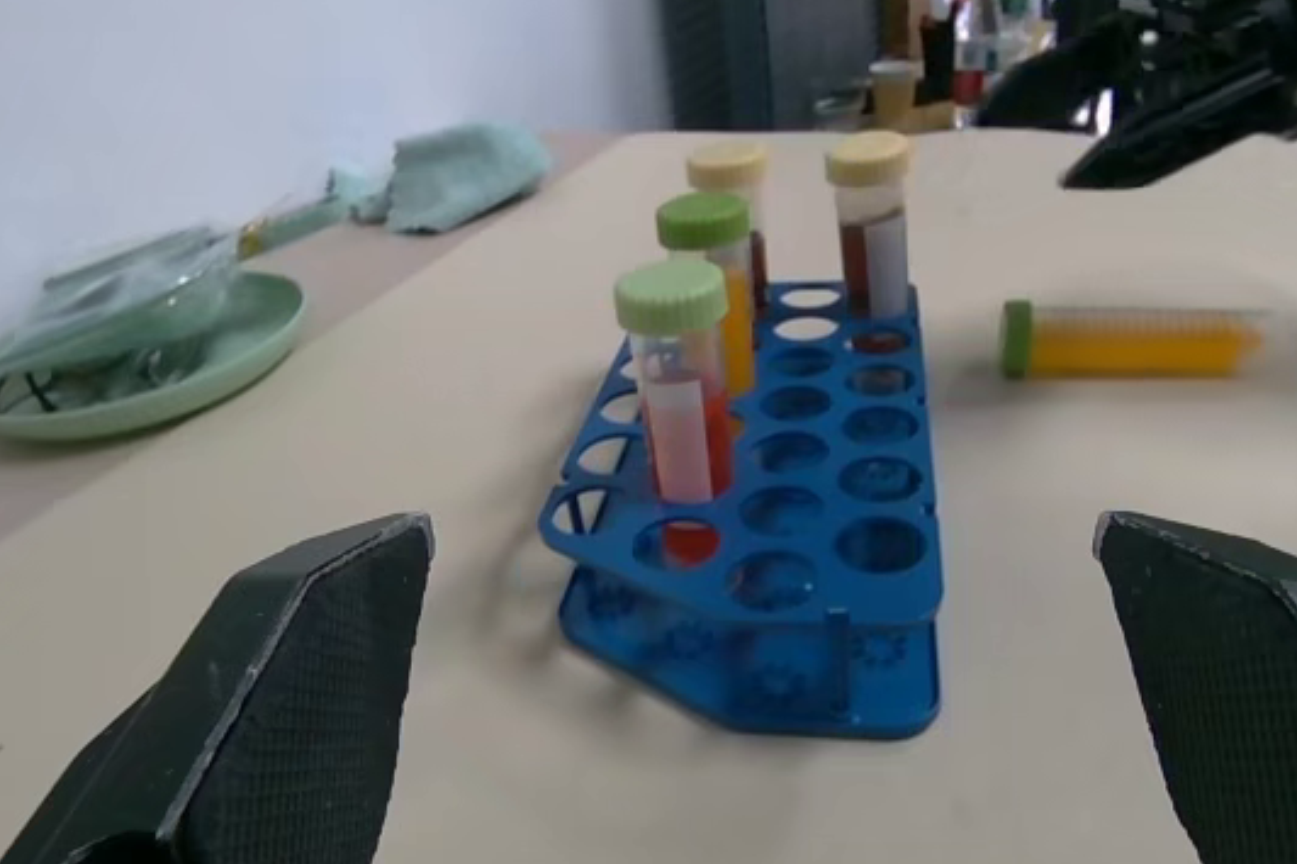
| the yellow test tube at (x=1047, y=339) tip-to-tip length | 0.110 metres |
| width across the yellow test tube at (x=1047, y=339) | 0.031 metres |
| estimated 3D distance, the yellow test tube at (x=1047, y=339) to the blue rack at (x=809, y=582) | 0.223 metres |
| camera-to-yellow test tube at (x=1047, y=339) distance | 0.435 metres |
